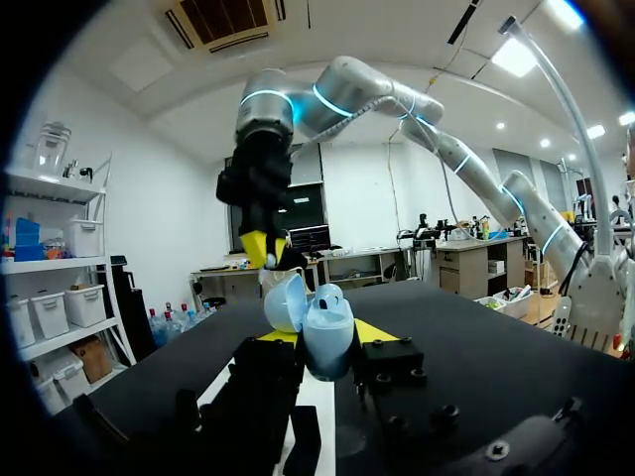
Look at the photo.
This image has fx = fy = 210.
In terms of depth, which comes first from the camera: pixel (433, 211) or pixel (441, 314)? Pixel (441, 314)
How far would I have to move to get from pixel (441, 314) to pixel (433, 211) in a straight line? About 8.9 ft
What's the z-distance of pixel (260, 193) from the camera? About 0.8 ft
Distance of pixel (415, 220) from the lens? About 8.9 ft
